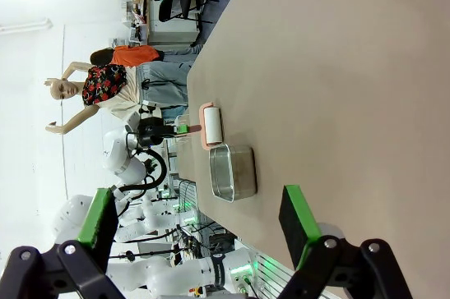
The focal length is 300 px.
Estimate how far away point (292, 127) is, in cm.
46.5
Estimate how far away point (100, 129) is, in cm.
465.8
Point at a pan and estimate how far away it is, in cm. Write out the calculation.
Location: (233, 171)
Edges: (230, 145), (235, 200)
Apparent size = sqrt((235 - 230)^2 + (200 - 145)^2) = 55 px
Physical size ≈ 11.4 cm
Distance from the camera = focal length * physical size / apparent size = 300 * 11.4 / 55 = 62.2 cm
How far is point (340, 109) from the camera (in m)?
0.35
